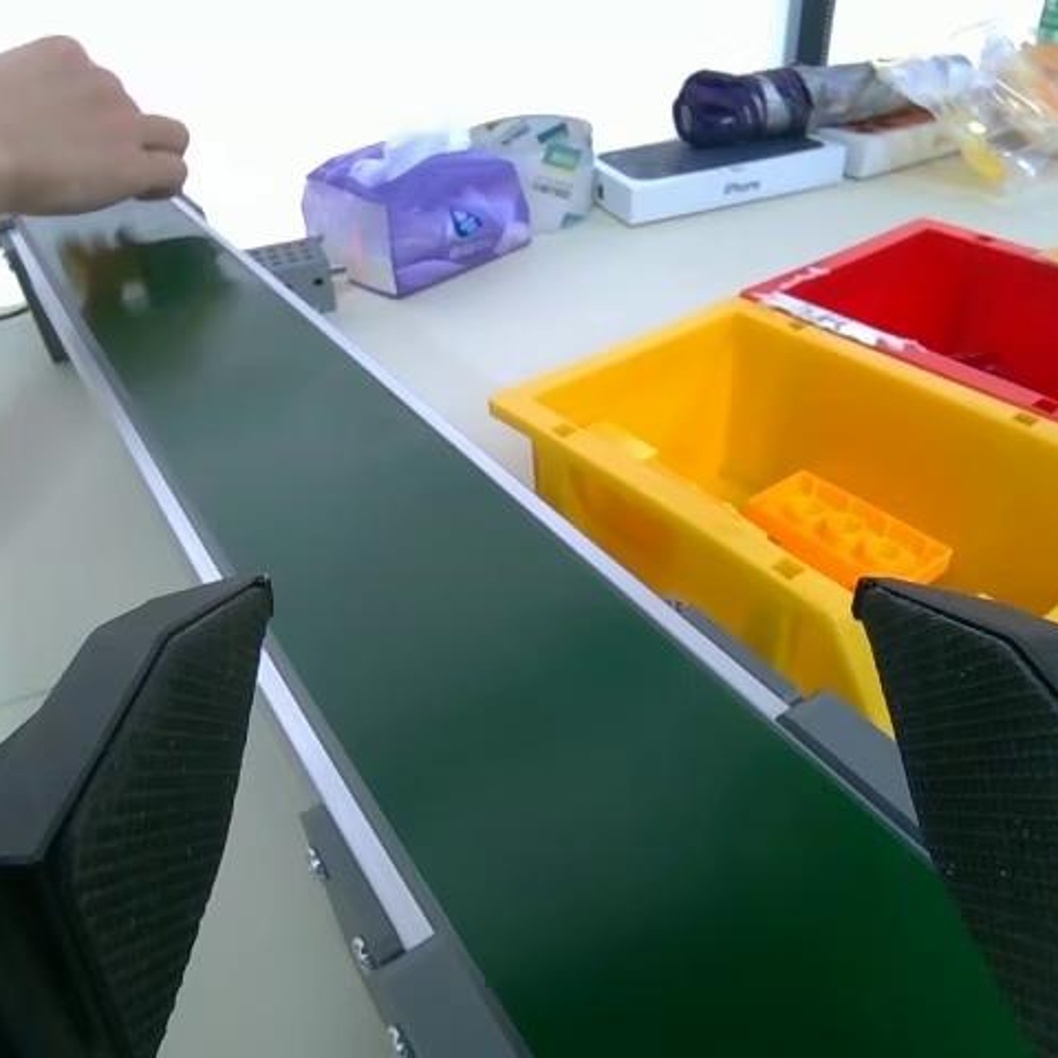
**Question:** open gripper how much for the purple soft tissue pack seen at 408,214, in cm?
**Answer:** 8.8 cm

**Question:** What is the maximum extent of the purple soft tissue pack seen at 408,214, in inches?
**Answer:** 5.2 in

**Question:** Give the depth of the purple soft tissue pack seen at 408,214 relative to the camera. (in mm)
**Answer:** 521 mm

